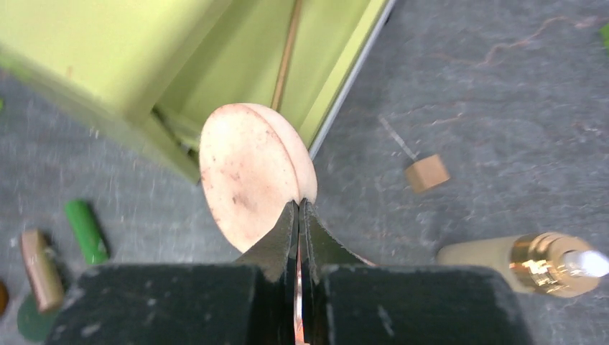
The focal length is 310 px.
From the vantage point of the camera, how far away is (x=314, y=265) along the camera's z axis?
0.246ft

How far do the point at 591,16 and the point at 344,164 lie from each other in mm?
431

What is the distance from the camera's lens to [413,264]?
0.34 meters

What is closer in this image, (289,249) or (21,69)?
(289,249)

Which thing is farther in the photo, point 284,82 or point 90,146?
point 90,146

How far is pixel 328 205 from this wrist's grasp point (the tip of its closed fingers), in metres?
0.19

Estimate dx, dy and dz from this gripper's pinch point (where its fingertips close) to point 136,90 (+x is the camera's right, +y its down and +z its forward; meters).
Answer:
(-0.093, -0.064, 0.026)

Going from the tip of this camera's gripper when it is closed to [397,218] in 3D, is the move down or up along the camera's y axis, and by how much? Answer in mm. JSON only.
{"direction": "down", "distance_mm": 32}

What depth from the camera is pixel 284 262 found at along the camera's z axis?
0.08 metres

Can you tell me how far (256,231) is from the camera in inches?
6.47

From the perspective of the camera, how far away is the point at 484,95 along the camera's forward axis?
0.39 metres

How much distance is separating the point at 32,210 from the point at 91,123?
11.5 cm

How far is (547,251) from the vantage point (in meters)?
0.20

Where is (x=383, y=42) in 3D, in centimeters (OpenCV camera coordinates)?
(10.6, -17.1, 40.5)

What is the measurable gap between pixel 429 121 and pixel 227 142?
29.2 cm

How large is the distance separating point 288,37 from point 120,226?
0.26 m

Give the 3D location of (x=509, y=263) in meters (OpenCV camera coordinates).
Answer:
(0.148, 0.065, 0.221)

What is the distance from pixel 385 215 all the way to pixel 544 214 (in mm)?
187

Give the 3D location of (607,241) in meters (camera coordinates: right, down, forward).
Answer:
(0.343, 0.077, 0.348)

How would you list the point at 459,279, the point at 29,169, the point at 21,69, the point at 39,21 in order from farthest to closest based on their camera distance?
the point at 29,169
the point at 21,69
the point at 39,21
the point at 459,279

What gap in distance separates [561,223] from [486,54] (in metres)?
0.23

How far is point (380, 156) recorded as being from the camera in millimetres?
359

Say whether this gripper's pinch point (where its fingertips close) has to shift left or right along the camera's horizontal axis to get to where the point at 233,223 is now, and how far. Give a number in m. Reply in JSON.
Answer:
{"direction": "left", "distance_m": 0.037}

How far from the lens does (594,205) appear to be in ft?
1.18

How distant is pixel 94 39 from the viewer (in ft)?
0.56

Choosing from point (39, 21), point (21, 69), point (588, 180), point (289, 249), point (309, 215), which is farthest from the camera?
point (588, 180)

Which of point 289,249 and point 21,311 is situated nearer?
point 289,249
